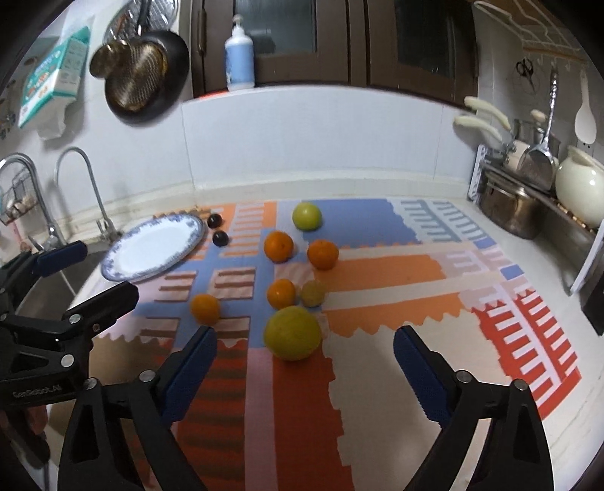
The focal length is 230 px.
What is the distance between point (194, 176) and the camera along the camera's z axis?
0.457 metres

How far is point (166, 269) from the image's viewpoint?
311mm

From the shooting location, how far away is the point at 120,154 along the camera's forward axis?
0.384m

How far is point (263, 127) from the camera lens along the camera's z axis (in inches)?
16.28

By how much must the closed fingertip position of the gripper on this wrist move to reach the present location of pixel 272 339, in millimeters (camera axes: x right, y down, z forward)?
(-28, 30, 56)

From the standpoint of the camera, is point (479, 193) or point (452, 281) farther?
point (479, 193)

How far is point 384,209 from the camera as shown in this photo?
44.6 centimetres

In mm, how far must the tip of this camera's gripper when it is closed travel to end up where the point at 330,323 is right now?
112

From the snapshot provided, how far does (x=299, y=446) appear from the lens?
13.6cm

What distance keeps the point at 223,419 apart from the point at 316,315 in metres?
0.143

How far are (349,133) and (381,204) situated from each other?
16.6 centimetres

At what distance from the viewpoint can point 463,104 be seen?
427 millimetres

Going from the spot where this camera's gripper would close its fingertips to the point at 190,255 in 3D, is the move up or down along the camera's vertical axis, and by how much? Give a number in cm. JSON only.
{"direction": "up", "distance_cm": 4.3}

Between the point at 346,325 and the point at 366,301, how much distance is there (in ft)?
0.138

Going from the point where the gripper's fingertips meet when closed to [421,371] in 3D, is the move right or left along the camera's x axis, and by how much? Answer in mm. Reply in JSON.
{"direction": "right", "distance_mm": 45}

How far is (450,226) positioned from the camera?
40.0 cm

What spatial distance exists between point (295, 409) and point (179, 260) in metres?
0.261

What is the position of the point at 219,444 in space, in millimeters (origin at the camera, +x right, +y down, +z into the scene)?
(-69, 148, 132)

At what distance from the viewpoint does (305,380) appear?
184 millimetres

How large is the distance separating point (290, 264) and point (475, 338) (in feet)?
0.838

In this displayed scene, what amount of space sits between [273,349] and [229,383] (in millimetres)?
54

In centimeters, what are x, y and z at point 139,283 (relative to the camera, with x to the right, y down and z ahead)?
(-25.0, 3.6, 28.4)

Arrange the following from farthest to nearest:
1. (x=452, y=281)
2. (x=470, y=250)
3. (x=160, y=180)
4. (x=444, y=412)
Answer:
(x=160, y=180), (x=470, y=250), (x=452, y=281), (x=444, y=412)

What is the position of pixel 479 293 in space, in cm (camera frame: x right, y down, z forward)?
(24.0, 4.6, 25.4)

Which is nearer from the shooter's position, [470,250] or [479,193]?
[470,250]

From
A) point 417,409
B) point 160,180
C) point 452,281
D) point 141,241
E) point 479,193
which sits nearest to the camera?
point 417,409

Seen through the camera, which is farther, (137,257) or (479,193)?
(479,193)
